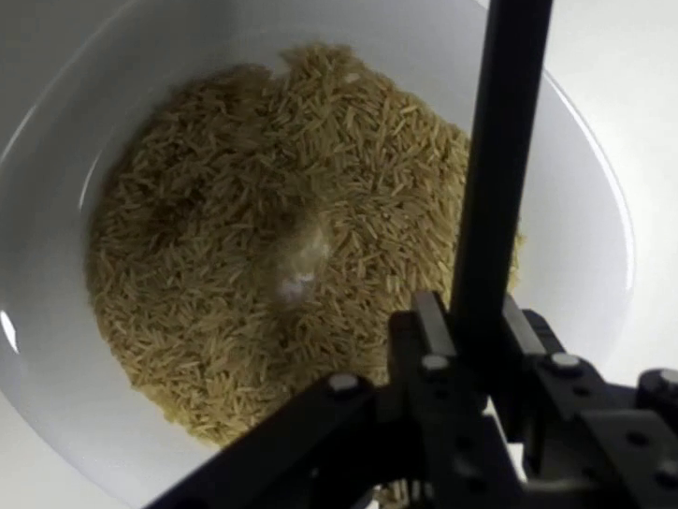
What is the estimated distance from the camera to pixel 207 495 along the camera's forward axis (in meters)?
0.092

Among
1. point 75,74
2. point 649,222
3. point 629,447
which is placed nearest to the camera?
point 629,447

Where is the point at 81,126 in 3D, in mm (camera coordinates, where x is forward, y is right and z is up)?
(208, -83, 41)

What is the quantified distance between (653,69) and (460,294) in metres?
0.163

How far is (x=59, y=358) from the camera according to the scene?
233mm

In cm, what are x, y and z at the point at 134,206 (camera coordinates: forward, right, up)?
(22.5, -7.2, 1.7)

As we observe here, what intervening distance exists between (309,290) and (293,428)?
132mm

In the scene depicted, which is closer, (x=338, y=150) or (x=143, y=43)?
(x=143, y=43)

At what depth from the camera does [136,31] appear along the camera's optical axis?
19.9 centimetres

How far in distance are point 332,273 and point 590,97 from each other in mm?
122

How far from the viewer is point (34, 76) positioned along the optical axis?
0.745 ft

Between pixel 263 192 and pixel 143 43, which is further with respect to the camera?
pixel 263 192

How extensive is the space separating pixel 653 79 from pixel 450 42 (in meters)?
0.093

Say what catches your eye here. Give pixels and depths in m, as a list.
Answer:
- spoon (512, 105): 0.131 m
- plate (33, 210): 0.214 m
- rice (199, 302): 0.236 m

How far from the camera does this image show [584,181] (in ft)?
0.752

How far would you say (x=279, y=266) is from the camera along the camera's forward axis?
237 millimetres

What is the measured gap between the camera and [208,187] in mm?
227

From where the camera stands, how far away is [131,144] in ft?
0.715
